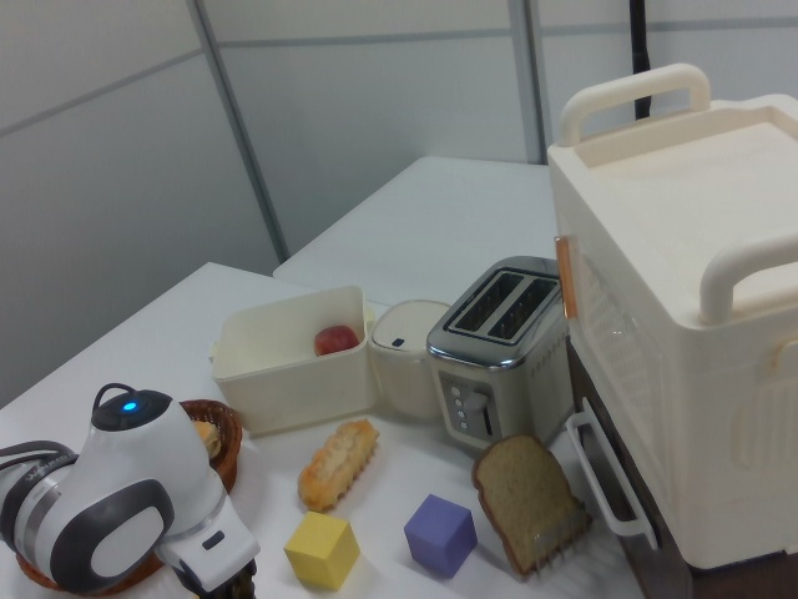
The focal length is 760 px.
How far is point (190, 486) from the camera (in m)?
0.714
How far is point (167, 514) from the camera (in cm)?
69.3
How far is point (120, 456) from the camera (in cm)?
66.5
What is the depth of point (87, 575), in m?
0.641
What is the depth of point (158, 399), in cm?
70.3
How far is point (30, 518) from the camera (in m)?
0.655
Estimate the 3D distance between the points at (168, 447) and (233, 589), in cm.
22.3
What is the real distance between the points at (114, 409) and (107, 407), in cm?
0.9
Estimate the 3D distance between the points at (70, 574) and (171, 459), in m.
0.122
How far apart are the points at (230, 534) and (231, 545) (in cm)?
1.2
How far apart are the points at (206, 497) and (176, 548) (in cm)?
5.5
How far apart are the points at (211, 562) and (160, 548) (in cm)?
6.2
